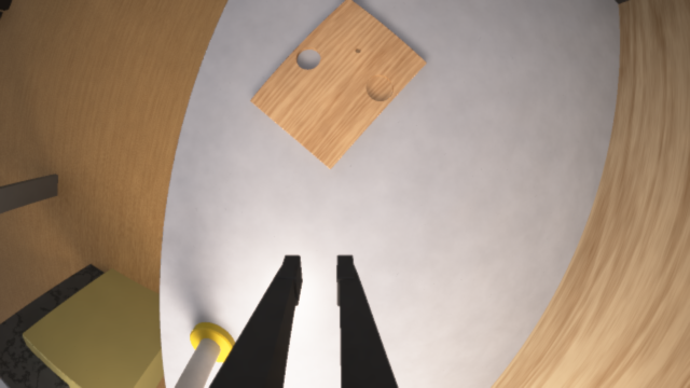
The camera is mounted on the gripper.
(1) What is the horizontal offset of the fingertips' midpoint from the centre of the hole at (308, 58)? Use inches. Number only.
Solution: 7.0
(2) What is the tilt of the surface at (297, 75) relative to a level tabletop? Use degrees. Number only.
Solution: 0
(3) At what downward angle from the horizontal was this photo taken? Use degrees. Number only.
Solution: 79
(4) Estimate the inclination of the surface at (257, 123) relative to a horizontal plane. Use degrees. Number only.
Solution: 0
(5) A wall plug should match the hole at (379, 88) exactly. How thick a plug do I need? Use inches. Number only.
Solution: 1.5
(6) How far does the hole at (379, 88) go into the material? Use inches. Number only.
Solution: 0.2
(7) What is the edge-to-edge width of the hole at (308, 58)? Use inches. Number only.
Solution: 1.3
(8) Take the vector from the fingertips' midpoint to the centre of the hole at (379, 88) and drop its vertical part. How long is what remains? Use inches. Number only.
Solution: 5.9
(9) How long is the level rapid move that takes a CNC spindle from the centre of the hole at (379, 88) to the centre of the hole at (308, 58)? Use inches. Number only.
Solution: 4.1
